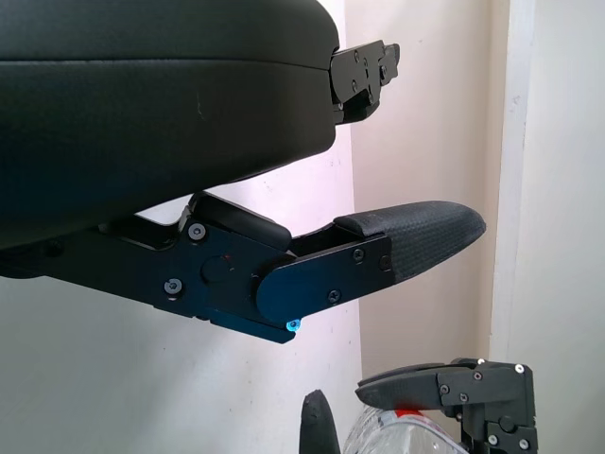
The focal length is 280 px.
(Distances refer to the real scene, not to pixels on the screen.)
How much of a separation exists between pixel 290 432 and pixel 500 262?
39.0 centimetres

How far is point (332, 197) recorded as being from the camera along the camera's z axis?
0.425 m

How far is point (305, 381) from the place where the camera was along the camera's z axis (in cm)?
32.5

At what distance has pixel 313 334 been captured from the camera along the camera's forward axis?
34.5 cm

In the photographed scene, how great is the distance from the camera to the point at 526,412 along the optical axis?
161 mm

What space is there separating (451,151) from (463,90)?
4.14 inches

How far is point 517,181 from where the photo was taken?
0.400 meters

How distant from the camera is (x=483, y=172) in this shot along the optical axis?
1.661ft

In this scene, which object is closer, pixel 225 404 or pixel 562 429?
pixel 225 404

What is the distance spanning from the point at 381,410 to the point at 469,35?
0.575 metres

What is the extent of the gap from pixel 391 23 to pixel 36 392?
2.094 feet

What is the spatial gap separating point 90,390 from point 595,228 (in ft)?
2.384

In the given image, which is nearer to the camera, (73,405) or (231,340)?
(73,405)

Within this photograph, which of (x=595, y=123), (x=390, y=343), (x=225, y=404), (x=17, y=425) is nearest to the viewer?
(x=17, y=425)

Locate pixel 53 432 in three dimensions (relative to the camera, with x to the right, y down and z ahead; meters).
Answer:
(-0.099, 0.087, 0.110)

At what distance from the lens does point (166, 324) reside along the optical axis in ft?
0.528

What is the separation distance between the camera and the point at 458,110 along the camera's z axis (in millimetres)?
500

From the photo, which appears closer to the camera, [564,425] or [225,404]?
[225,404]

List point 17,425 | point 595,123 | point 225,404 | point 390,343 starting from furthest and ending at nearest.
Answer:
point 390,343 > point 595,123 > point 225,404 > point 17,425

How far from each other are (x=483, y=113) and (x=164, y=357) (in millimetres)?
581

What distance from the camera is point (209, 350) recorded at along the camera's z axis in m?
0.190

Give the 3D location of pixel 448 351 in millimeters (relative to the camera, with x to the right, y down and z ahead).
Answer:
(330, 283, 602)

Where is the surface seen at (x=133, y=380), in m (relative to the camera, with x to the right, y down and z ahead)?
(-0.083, 0.082, 0.143)
